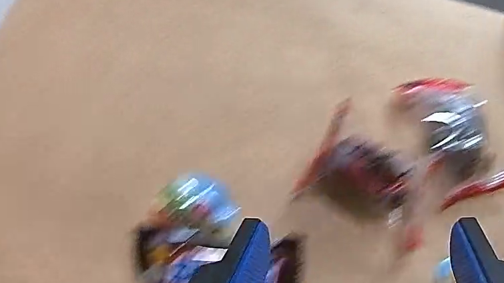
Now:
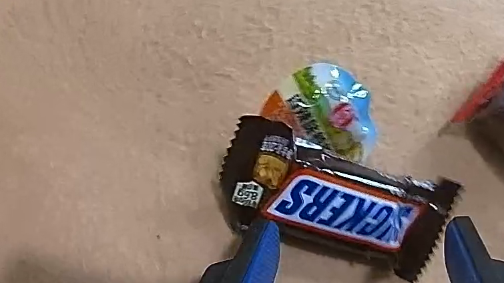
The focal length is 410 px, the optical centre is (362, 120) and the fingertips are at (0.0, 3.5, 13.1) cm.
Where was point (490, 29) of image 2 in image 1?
[329, 102]
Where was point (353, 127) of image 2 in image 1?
[210, 218]
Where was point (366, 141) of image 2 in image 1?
[227, 224]
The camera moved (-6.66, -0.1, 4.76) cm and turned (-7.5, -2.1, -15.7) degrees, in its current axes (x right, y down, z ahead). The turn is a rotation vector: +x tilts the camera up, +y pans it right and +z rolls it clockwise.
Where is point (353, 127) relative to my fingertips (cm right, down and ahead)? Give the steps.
Match in image 1: (210, 218)
Lens distortion: too large to triangulate
Estimated depth ≈ 13.7 cm
Right of the camera = (x - centre x) × depth / focal length = (353 - 362) × 13.7 / 410 = -0.3 cm
Down from the camera = (y - centre y) × depth / focal length = (127 - 120) × 13.7 / 410 = 0.2 cm
From the fingertips = (right, down, depth) - fingertips = (-0.3, 0.2, 13.7) - (0.0, 3.5, 13.1) = (-0.3, -3.3, 0.6) cm
Between the fingers? no
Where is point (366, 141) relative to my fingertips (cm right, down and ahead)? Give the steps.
Match in image 1: (227, 224)
Lens distortion: too large to triangulate
Estimated depth ≈ 14.1 cm
Right of the camera = (x - centre x) × depth / focal length = (366 - 362) × 14.1 / 410 = 0.1 cm
Down from the camera = (y - centre y) × depth / focal length = (141 - 120) × 14.1 / 410 = 0.7 cm
From the fingertips = (right, down, depth) - fingertips = (0.1, 0.7, 14.1) - (0.0, 3.5, 13.1) = (0.1, -2.8, 1.0) cm
Between the fingers? no
